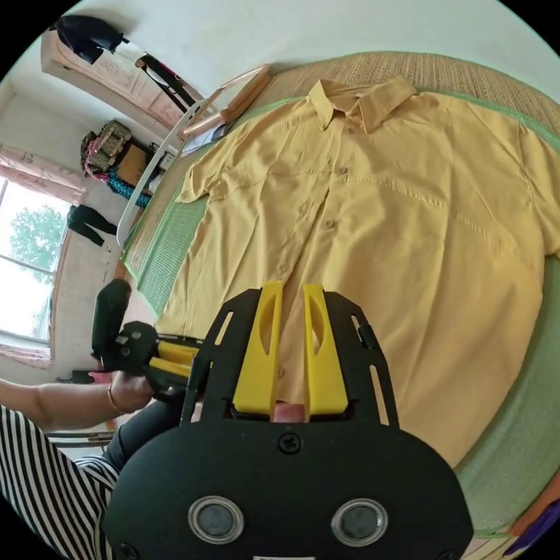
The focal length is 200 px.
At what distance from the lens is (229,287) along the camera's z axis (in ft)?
1.16

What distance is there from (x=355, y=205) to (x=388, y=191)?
0.178 ft

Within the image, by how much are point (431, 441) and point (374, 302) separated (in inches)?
7.05

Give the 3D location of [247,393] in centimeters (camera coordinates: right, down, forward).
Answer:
(-1.2, 3.8, 6.1)

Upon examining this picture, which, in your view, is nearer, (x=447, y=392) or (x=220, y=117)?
(x=447, y=392)

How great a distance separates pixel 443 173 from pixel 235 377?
349mm

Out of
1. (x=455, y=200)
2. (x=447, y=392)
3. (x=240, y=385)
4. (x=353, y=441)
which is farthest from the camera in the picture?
(x=455, y=200)

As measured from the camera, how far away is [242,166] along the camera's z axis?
45.0 centimetres

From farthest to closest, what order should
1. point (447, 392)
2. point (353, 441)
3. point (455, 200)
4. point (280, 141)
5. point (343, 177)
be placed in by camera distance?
point (280, 141) → point (343, 177) → point (455, 200) → point (447, 392) → point (353, 441)

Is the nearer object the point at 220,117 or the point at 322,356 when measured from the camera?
the point at 322,356

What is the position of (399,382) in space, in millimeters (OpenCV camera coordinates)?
(131, 112, 176)

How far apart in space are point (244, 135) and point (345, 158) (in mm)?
359

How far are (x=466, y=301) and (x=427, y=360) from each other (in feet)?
0.27

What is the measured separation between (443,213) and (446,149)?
0.441 ft

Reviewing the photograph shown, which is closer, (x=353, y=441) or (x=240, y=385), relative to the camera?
(x=353, y=441)

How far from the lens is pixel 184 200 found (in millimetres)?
577

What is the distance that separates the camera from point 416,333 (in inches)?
7.25

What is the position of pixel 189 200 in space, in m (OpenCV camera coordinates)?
(-0.282, -0.246, 0.558)

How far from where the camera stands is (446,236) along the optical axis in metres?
0.19

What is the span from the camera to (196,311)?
38.5cm

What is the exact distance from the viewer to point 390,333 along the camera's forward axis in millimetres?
200

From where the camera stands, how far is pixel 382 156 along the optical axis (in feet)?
0.86

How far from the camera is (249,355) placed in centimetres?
7.3
